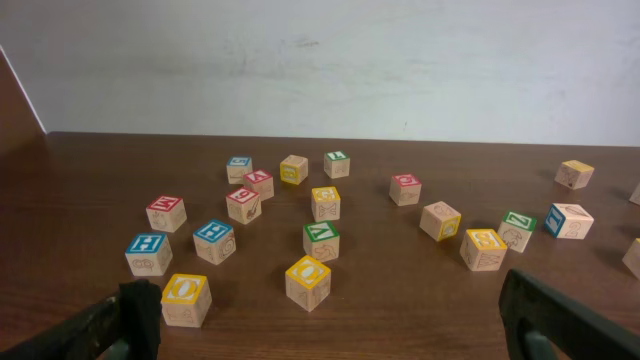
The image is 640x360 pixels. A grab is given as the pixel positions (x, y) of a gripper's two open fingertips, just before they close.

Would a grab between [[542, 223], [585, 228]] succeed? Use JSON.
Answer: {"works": true}

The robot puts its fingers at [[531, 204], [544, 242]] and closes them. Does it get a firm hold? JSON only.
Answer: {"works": false, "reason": "slips"}

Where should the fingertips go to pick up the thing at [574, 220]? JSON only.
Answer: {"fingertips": [[533, 214], [598, 243]]}

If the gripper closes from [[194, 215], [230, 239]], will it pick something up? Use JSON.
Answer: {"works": false, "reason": "misses"}

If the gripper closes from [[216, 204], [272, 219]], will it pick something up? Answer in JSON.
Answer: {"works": true}

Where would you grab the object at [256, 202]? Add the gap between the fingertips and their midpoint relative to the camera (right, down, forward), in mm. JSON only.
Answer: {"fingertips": [[225, 207], [265, 211]], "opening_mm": 51, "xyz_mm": [-96, 37, 409]}

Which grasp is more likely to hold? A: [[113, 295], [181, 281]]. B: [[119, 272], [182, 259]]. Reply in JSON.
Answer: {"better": "B", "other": "misses"}

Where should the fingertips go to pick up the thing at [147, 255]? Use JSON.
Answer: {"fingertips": [[135, 285], [173, 240]]}

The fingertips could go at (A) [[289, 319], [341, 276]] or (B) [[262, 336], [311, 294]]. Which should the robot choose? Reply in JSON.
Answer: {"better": "A", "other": "finger_hits_object"}

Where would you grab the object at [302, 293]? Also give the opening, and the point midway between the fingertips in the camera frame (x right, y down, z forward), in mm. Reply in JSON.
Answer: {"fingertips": [[280, 313], [335, 271]], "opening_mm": 70, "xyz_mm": [-10, 102, 300]}

